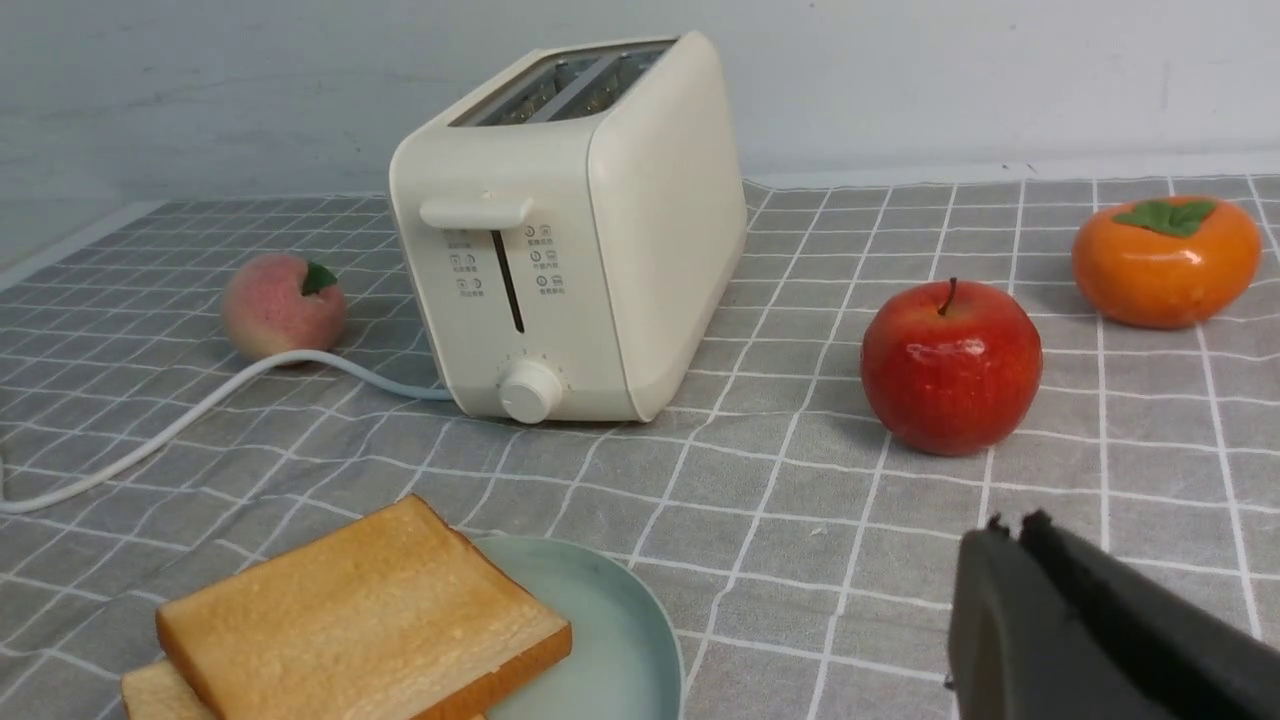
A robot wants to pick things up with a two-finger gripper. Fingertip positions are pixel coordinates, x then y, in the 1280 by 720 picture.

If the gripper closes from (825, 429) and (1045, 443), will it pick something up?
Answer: No

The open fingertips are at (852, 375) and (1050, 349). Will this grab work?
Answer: Yes

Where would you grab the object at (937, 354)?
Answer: [[851, 363], [1054, 361]]

